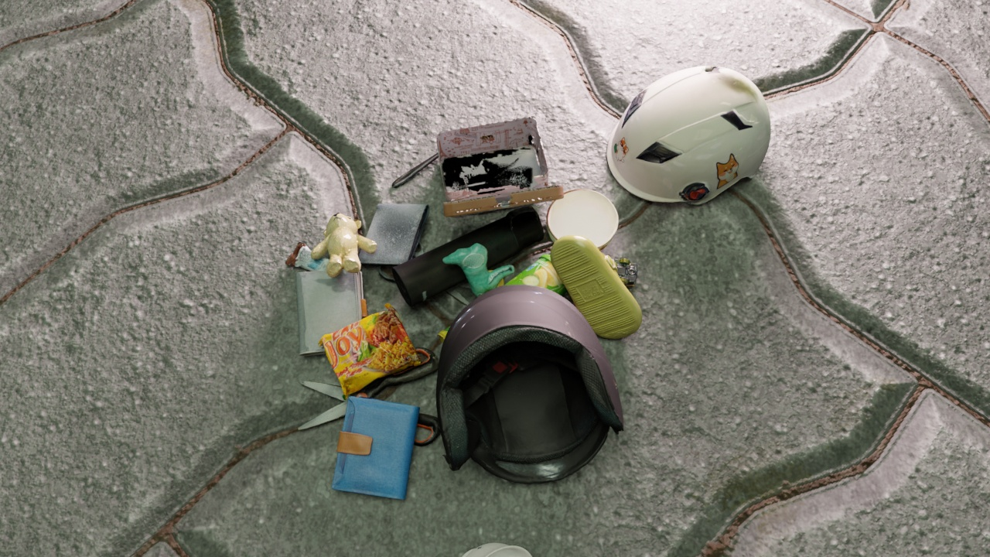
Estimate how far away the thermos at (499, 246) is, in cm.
111.0
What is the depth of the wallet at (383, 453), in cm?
100.2
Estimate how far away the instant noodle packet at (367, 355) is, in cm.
104.9
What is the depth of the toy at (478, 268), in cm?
107.3
